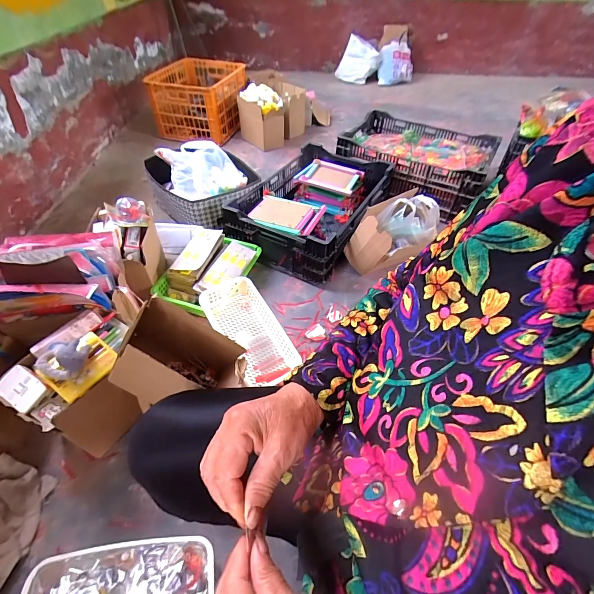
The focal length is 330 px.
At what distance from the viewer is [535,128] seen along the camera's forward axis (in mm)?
1327

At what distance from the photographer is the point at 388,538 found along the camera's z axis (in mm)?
204

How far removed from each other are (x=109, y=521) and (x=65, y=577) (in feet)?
0.43

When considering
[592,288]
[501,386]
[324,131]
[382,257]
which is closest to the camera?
[592,288]

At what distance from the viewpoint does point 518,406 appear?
161 mm

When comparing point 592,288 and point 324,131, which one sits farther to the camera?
point 324,131

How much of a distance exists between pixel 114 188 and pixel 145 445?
1.62 metres

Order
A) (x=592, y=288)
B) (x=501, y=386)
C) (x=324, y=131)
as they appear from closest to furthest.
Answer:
(x=592, y=288) < (x=501, y=386) < (x=324, y=131)

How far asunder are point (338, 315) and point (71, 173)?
5.006 ft

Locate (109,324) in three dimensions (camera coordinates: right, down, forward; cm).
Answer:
(-41.0, 6.0, 72.4)

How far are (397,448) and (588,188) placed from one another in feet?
0.59

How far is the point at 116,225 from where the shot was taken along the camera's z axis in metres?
0.93

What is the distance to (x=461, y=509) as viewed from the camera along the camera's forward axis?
0.546ft

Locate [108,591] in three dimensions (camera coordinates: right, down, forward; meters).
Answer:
(-0.292, 0.457, 0.513)

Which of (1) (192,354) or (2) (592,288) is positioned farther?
(1) (192,354)

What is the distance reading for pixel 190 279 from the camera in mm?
997

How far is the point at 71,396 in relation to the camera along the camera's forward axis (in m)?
0.60

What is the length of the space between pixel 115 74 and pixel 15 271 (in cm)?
217.8

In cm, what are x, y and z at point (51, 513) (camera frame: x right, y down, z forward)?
(-50.5, 44.5, 68.0)

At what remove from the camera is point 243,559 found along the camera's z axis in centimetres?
23.7

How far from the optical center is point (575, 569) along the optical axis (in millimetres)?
127

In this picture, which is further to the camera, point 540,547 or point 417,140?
point 417,140

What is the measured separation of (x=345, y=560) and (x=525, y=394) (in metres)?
0.19
